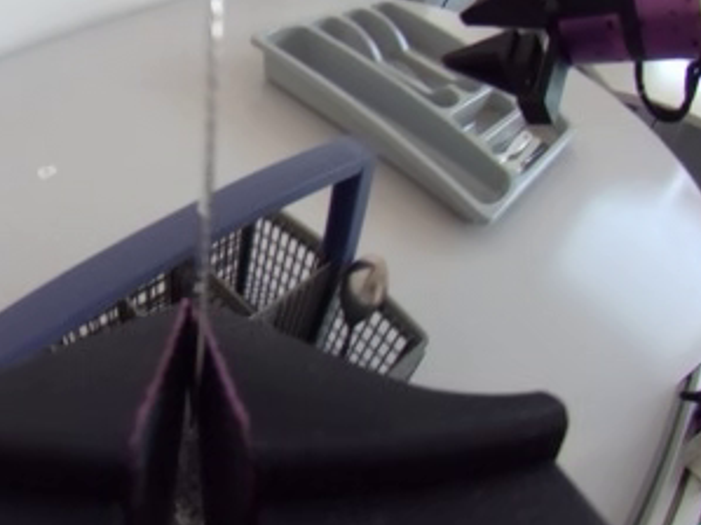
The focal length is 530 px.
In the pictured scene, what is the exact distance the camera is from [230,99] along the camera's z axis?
0.594 m

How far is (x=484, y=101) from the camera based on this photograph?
0.649m

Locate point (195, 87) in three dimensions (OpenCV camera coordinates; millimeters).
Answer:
(-183, -212, 599)

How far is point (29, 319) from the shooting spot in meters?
0.141

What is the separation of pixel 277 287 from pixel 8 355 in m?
0.240

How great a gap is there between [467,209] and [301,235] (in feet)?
0.786

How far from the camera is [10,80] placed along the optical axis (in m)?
0.539

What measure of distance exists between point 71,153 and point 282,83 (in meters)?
0.268

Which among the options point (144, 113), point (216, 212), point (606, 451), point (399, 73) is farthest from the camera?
point (399, 73)

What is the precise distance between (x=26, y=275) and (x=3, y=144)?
193 millimetres

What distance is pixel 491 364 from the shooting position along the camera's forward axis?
1.431 feet

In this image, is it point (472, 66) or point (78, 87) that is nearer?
point (472, 66)

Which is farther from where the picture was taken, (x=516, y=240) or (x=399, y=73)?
(x=399, y=73)

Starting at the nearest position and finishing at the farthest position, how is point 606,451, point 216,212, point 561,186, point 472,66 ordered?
point 216,212 → point 472,66 → point 606,451 → point 561,186

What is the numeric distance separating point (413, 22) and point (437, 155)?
275mm

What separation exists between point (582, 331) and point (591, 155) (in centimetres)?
31.1

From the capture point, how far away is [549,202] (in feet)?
1.950

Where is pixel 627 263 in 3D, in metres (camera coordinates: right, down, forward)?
(0.325, 0.015, 0.559)

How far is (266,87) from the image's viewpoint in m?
0.626

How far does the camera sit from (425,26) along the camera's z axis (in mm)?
737

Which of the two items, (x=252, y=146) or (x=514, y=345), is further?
(x=252, y=146)

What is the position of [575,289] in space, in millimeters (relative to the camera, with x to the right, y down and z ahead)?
(234, 35, 514)

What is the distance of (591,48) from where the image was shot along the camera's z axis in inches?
11.70
